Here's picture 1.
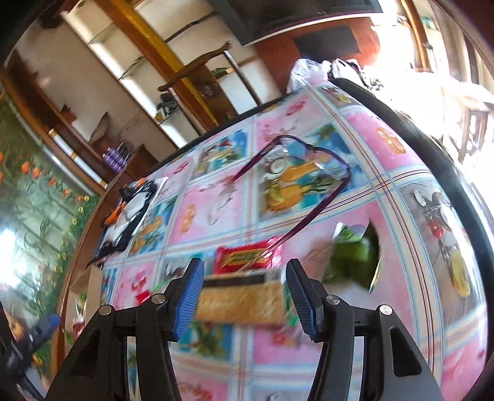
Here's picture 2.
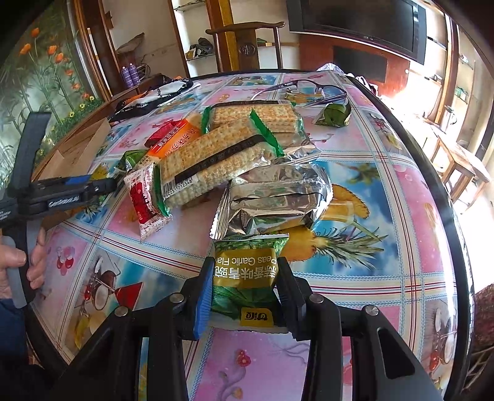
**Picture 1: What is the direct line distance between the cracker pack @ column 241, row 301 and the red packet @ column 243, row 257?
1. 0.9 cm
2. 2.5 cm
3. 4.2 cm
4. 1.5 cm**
3.

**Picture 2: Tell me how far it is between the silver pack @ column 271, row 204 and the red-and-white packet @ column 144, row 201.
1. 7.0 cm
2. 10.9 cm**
2.

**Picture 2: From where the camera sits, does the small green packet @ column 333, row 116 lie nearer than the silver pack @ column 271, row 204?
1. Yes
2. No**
2.

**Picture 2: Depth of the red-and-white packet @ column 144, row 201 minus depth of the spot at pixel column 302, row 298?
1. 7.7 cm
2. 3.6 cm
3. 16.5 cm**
1.

